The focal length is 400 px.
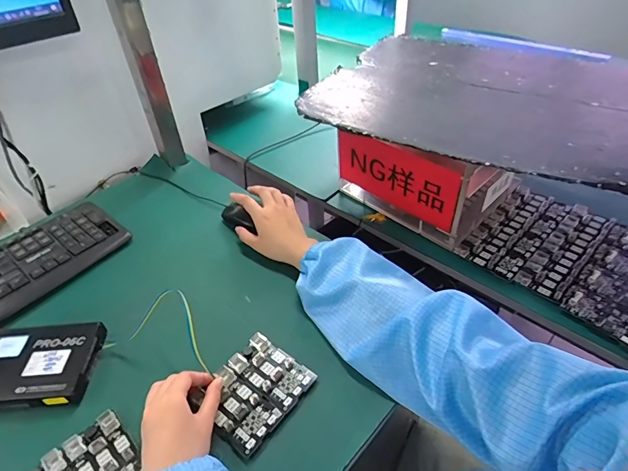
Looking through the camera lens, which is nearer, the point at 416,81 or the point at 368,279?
the point at 368,279

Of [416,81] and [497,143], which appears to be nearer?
[497,143]

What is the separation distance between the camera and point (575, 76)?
683 mm

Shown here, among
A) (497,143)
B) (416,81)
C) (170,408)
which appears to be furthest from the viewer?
(416,81)

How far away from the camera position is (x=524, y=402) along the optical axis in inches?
12.78

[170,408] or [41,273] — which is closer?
[170,408]

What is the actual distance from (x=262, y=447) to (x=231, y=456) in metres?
0.03

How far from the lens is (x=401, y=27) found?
1.30 m

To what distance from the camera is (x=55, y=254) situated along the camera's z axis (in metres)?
0.62

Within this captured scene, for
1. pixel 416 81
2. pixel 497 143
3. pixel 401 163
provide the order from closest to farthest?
1. pixel 497 143
2. pixel 401 163
3. pixel 416 81

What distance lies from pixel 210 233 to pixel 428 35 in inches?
45.26

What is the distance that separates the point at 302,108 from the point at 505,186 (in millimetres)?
377

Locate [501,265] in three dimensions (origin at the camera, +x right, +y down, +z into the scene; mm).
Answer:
(290, 46, 617)

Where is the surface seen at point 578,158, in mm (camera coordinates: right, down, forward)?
(348, -101, 526)

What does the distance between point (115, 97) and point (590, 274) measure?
0.88 m

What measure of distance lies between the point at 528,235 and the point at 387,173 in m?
0.25

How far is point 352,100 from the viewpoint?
679 mm

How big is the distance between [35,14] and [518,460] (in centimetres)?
70.9

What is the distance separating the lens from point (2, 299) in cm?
55.2

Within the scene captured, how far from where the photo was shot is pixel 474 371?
0.35 meters

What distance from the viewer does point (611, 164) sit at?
492 mm

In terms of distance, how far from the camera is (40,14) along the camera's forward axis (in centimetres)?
51.0

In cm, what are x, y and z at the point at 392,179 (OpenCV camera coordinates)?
(13.0, -9.3, 65.9)
